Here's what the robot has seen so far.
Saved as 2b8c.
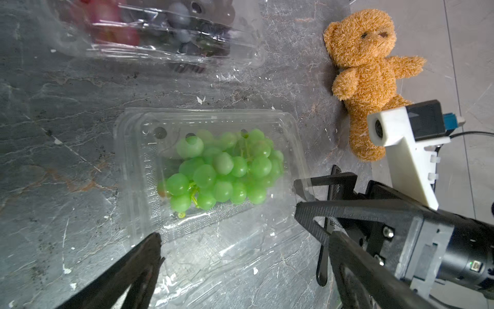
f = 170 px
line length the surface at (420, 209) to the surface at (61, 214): 10.7 in
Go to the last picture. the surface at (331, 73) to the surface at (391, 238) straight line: 14.5 in
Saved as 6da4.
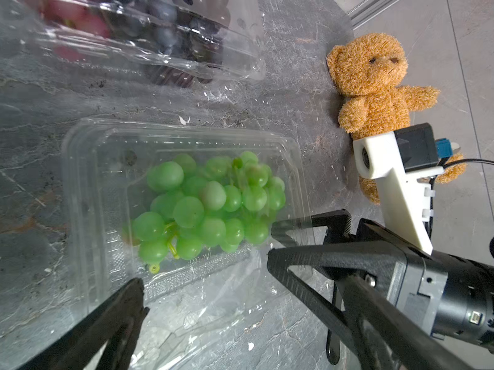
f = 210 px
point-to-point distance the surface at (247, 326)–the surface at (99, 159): 7.9 in
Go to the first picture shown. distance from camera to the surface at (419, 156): 5.9 in
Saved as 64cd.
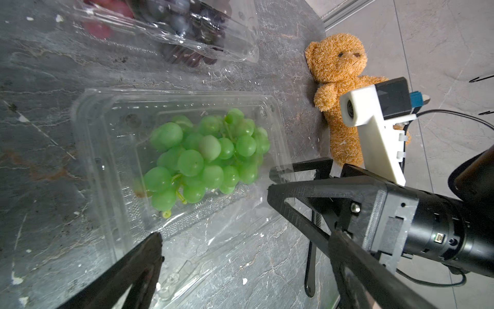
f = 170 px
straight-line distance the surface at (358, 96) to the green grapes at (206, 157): 5.3 in
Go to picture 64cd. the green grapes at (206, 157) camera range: 5.1 in
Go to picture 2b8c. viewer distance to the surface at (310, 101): 13.6 in
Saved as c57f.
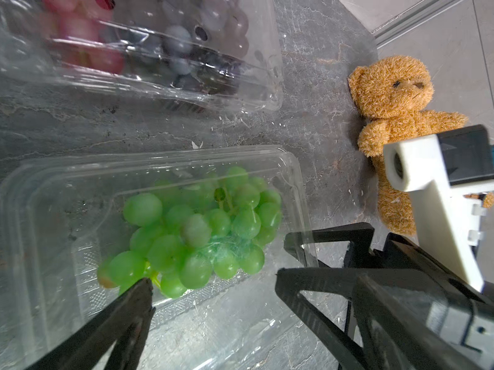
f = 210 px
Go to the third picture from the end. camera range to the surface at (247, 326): 8.7 in
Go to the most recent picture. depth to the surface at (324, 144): 12.7 in
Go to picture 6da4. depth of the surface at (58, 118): 5.4 in
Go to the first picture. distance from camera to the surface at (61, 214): 5.3 in
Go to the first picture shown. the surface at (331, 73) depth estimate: 16.0 in
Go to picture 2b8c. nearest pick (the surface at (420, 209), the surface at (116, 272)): the surface at (116, 272)
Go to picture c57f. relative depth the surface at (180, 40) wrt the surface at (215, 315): -2.4 in
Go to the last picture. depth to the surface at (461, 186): 4.4 in
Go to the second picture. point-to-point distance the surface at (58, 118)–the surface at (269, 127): 8.4 in
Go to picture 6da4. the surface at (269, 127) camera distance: 10.9 in
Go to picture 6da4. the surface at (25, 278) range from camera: 4.8 in
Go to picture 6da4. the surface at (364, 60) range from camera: 14.5 in
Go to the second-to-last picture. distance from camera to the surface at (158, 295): 6.0 in
